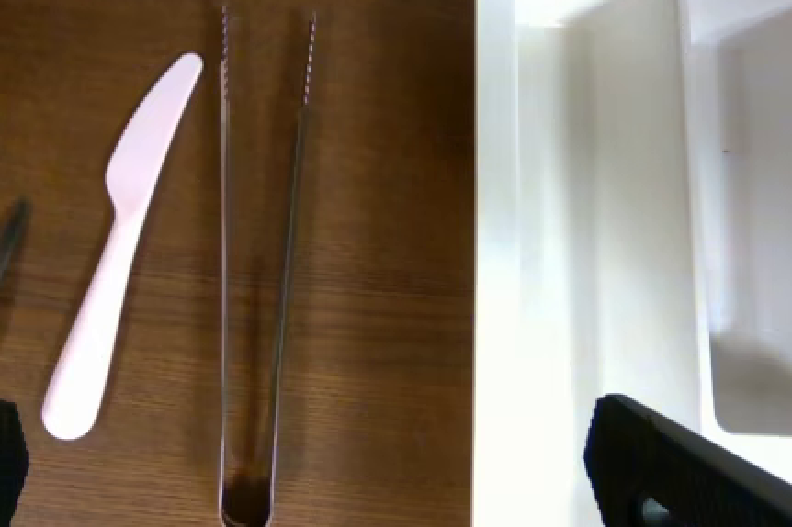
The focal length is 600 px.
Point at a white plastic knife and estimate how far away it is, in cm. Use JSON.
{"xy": [138, 155], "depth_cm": 26.2}
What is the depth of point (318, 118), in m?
0.277
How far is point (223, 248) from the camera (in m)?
0.261
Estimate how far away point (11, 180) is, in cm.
25.7
